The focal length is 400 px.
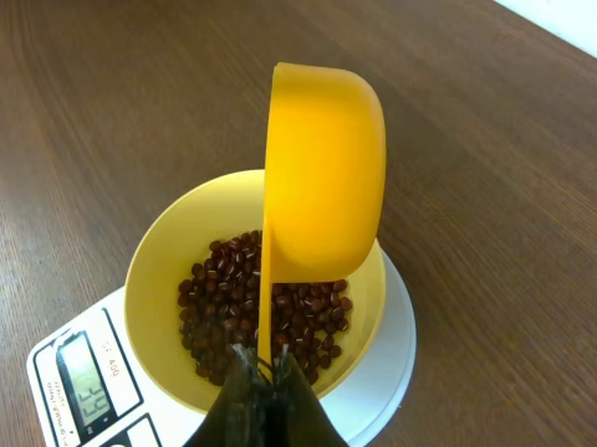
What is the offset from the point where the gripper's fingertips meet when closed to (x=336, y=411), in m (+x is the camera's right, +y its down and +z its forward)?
(0.024, 0.056, 0.100)

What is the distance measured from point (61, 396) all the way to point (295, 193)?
217mm

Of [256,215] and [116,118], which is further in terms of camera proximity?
[116,118]

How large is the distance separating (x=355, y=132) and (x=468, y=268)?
0.194 meters

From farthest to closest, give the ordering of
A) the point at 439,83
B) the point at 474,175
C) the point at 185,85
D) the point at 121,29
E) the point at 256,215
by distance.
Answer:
the point at 121,29
the point at 185,85
the point at 439,83
the point at 474,175
the point at 256,215

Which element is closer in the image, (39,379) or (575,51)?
(39,379)

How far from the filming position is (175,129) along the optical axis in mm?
352

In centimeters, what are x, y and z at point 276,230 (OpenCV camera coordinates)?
(-0.6, 0.2, 10.4)

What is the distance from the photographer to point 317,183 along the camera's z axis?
10.3cm

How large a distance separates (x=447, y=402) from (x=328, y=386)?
108 millimetres

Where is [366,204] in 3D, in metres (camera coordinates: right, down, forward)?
(0.017, -0.005, 0.106)

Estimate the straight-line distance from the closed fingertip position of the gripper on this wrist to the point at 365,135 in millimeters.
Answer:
63

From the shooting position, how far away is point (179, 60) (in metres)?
0.401

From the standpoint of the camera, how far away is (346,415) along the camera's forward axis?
0.636 ft

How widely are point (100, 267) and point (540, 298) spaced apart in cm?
29.5

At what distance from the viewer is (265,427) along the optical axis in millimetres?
71

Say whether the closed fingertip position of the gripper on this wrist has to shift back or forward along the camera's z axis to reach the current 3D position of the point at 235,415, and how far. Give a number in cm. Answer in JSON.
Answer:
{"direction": "back", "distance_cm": 3.2}

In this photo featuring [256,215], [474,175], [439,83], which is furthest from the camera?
[439,83]

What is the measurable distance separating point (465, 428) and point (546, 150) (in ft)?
0.682

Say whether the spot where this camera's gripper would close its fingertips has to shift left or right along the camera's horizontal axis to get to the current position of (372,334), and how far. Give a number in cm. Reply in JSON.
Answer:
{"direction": "right", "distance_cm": 3.6}

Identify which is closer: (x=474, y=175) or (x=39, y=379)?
(x=39, y=379)

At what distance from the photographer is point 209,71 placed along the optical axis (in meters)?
0.388

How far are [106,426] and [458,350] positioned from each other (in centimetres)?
20.5

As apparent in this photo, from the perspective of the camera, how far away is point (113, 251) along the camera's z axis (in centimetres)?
29.4

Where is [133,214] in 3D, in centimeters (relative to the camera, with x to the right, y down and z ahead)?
(-13.0, -0.7, 31.0)

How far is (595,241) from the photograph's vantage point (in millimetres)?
269

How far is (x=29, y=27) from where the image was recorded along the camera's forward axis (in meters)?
0.458
